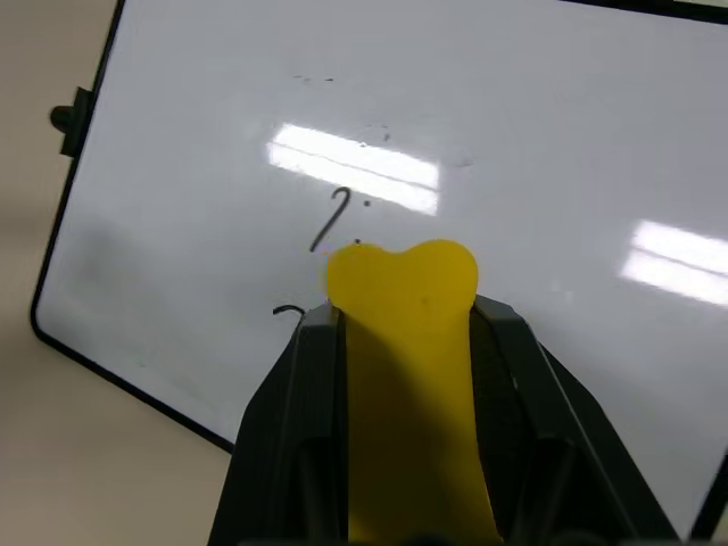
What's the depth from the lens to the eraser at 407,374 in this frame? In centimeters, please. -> 9 cm
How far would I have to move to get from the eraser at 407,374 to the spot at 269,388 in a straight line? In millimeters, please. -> 31 mm
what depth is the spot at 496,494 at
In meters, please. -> 0.07 m
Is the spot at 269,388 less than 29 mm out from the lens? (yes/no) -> No
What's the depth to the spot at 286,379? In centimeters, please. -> 7 cm
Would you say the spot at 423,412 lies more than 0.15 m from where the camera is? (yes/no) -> No
